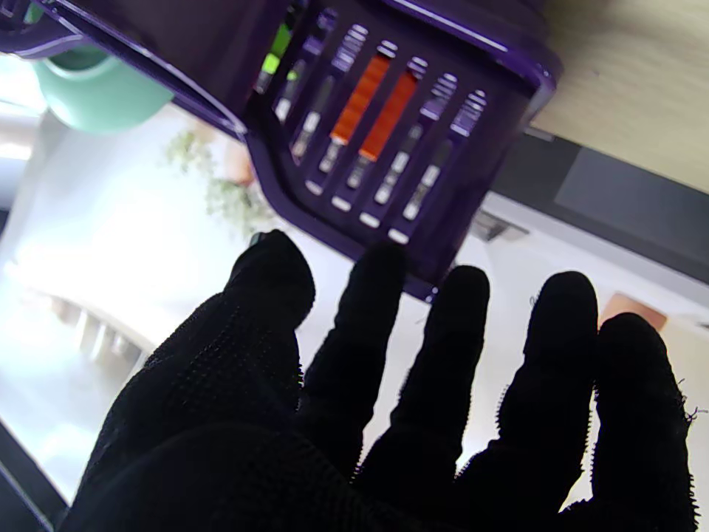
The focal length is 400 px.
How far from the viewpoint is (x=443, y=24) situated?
8.71 inches

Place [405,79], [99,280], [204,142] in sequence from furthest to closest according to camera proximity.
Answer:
[99,280], [204,142], [405,79]

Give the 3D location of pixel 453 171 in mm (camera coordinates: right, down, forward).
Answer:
(59, -56, 238)

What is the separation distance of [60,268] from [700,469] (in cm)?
127.9

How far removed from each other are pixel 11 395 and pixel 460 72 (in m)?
1.366

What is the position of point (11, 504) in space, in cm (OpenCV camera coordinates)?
(-176.6, 123.2, 216.9)

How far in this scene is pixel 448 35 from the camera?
9.18 inches

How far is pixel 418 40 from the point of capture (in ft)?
0.773

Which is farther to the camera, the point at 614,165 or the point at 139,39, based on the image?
the point at 614,165

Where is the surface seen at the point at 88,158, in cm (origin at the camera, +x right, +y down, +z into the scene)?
(-60.3, -24.4, 97.3)

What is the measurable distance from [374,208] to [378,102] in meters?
0.062

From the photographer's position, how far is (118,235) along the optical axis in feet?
3.122

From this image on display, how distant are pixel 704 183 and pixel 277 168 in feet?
1.480

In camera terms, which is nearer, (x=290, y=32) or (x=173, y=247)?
(x=290, y=32)

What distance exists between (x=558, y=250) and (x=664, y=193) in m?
0.149

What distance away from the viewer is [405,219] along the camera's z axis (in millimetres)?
244

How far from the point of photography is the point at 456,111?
23.4 cm

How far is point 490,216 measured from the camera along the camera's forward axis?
64.7 centimetres

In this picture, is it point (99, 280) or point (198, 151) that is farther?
point (99, 280)

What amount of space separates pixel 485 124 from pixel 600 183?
42.0 cm

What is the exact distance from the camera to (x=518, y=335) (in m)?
0.621

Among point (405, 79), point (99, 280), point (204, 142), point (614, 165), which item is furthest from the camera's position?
point (99, 280)

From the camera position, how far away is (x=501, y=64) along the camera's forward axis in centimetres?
22.9
